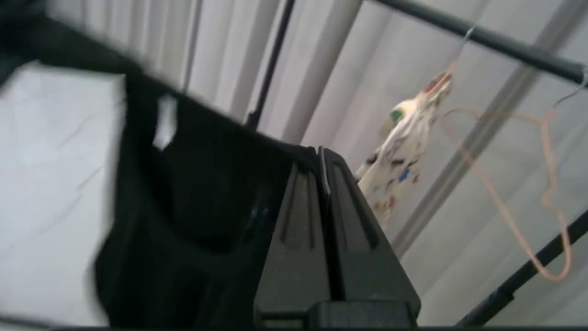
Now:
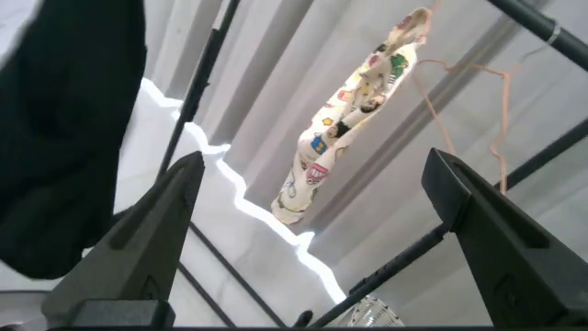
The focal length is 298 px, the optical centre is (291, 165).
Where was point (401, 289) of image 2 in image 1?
out of view
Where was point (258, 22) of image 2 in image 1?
[287, 93]
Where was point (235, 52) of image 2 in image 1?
[269, 122]
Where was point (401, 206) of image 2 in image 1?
[459, 255]
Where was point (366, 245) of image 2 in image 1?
[429, 300]
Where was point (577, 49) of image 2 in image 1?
out of view
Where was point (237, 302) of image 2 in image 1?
out of view
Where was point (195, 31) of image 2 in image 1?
[232, 109]
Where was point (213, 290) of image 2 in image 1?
out of view
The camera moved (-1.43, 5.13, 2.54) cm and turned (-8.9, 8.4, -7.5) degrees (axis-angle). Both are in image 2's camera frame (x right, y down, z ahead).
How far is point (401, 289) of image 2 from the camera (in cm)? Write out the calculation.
In image 1: out of view, so can't triangulate
Depth by eye: about 104.5 cm
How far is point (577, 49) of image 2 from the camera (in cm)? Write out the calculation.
In image 1: out of view, so can't triangulate
Depth by eye: about 42.0 cm
